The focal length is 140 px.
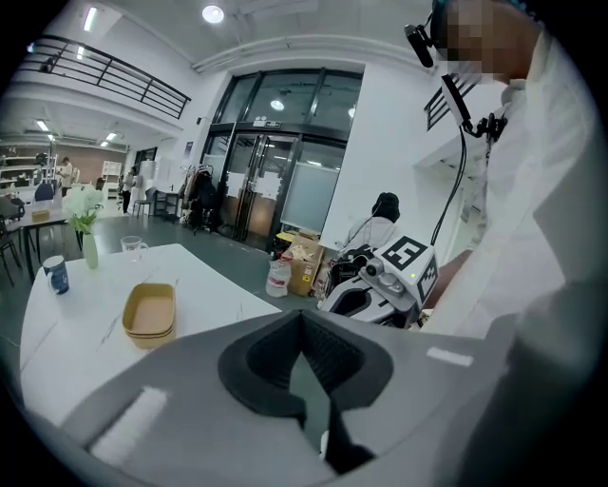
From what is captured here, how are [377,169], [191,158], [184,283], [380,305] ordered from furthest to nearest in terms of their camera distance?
1. [191,158]
2. [377,169]
3. [184,283]
4. [380,305]

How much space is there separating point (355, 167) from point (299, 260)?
184.2 cm

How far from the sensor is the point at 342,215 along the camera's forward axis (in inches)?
95.22

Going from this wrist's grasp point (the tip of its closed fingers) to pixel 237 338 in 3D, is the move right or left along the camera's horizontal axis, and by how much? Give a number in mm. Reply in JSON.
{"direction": "left", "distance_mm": 41}

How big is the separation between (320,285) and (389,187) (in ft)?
6.556

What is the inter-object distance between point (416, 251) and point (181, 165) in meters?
4.888

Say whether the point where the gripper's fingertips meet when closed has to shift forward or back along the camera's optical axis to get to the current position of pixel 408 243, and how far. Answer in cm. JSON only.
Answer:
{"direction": "forward", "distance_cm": 7.7}

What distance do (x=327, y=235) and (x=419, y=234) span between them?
5.441 ft

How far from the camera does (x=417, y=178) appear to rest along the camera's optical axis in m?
1.999

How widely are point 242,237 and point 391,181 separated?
3.263m

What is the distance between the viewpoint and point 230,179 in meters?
3.063

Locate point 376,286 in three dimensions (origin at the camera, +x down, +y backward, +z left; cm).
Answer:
(6.8, -19.7, -11.1)

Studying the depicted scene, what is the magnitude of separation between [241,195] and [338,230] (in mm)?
2285

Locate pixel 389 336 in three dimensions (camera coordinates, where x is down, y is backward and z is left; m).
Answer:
(0.051, -0.063, -0.047)

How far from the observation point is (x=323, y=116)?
8.069ft

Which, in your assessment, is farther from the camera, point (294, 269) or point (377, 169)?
point (377, 169)

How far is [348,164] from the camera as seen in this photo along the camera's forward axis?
2.275 metres

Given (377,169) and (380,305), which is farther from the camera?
(377,169)

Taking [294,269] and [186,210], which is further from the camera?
[186,210]

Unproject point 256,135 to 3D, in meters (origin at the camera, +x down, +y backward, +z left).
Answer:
(-2.474, -2.819, 1.087)

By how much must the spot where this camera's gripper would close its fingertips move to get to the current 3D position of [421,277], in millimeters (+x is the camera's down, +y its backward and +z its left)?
(-9, -34, -137)

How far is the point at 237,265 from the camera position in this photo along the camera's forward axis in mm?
2234

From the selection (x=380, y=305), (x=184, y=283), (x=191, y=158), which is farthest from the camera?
(x=191, y=158)

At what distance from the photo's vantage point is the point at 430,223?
6.663 feet

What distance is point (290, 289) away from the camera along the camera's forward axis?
1957mm

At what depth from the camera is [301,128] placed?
254.7 cm

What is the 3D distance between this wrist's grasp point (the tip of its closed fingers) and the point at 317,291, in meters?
2.068
